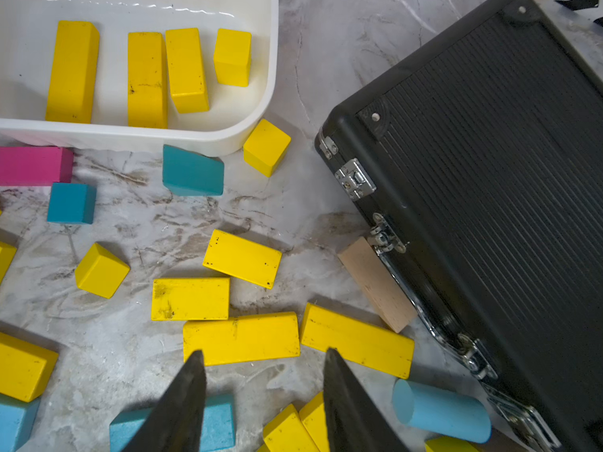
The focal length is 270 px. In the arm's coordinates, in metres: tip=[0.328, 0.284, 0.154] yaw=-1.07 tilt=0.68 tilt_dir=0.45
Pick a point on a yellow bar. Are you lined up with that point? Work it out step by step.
Yellow bar: pixel (367, 345)
Where the gripper would land if it went straight down: (260, 314)
Offset right in the image ≈ 0.086 m
Offset up in the image ≈ -0.021 m
Image right, in the arm's axes = (cos(yaw), sin(yaw)) = (cos(-1.07), sin(-1.07)) = (0.480, -0.877)
Image up, in the arm's axes = (-sin(yaw), cos(yaw)) = (0.877, 0.480)
Move = offset right × image right + offset up × image up = 0.086 × (0.480, -0.877) + (-0.021) × (0.877, 0.480) = (0.023, -0.086) m
Target = tip + move = (0.328, 0.284) + (0.023, -0.086) = (0.351, 0.198) m
Length of the move = √(0.023² + (-0.086)²) = 0.089 m
Lined up (within 0.02 m)? 0.089 ≥ 0.02, so no
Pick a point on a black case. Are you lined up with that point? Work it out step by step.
Black case: pixel (486, 153)
Where the gripper would land if it went straight down: (260, 314)
Offset right in the image ≈ 0.163 m
Offset up in the image ≈ 0.113 m
Image right, in the arm's axes = (cos(yaw), sin(yaw)) = (cos(-1.07), sin(-1.07)) = (0.480, -0.877)
Image up, in the arm's axes = (-sin(yaw), cos(yaw)) = (0.877, 0.480)
Move = offset right × image right + offset up × image up = 0.163 × (0.480, -0.877) + 0.113 × (0.877, 0.480) = (0.177, -0.089) m
Target = tip + move = (0.328, 0.284) + (0.177, -0.089) = (0.505, 0.195) m
Length of the move = √(0.177² + (-0.089)²) = 0.198 m
Lined up (within 0.02 m)? 0.198 ≥ 0.02, so no
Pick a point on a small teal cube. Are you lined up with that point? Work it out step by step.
Small teal cube: pixel (73, 198)
Where the gripper would land if it went straight down: (260, 314)
Offset right in the image ≈ -0.154 m
Offset up in the image ≈ 0.085 m
Image right, in the arm's axes = (cos(yaw), sin(yaw)) = (cos(-1.07), sin(-1.07)) = (0.480, -0.877)
Image up, in the arm's axes = (-sin(yaw), cos(yaw)) = (0.877, 0.480)
Move = offset right × image right + offset up × image up = -0.154 × (0.480, -0.877) + 0.085 × (0.877, 0.480) = (0.001, 0.176) m
Target = tip + move = (0.328, 0.284) + (0.001, 0.176) = (0.329, 0.460) m
Length of the move = √(0.001² + 0.176²) = 0.176 m
Lined up (within 0.02 m)? 0.176 ≥ 0.02, so no
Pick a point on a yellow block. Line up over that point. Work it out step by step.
Yellow block: pixel (76, 50)
Where the gripper would land if it went straight down: (260, 314)
Offset right in the image ≈ -0.163 m
Offset up in the image ≈ 0.203 m
Image right, in the arm's axes = (cos(yaw), sin(yaw)) = (cos(-1.07), sin(-1.07)) = (0.480, -0.877)
Image up, in the arm's axes = (-sin(yaw), cos(yaw)) = (0.877, 0.480)
Move = offset right × image right + offset up × image up = -0.163 × (0.480, -0.877) + 0.203 × (0.877, 0.480) = (0.100, 0.240) m
Target = tip + move = (0.328, 0.284) + (0.100, 0.240) = (0.428, 0.524) m
Length of the move = √(0.100² + 0.240²) = 0.260 m
Lined up before the move (within 0.02 m)? 0.260 ≥ 0.02, so no
